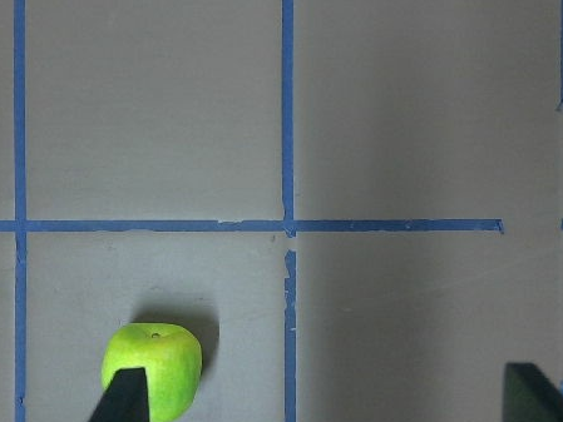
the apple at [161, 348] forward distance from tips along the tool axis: 28.0 cm.
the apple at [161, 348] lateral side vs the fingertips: Left.
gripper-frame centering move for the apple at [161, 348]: 10.5 cm to the left, 11.4 cm down.
